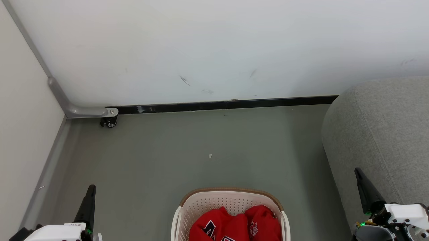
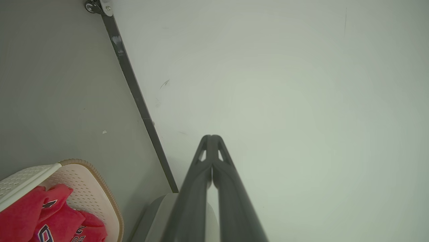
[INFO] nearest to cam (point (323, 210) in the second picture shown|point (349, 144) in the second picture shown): Point (349, 144) in the second picture shown
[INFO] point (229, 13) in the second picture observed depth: 0.41 m
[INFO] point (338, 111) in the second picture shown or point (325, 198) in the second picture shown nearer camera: Point (338, 111) in the second picture shown
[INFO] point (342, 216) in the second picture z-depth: 0.59 m
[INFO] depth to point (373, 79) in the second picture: 0.40 m
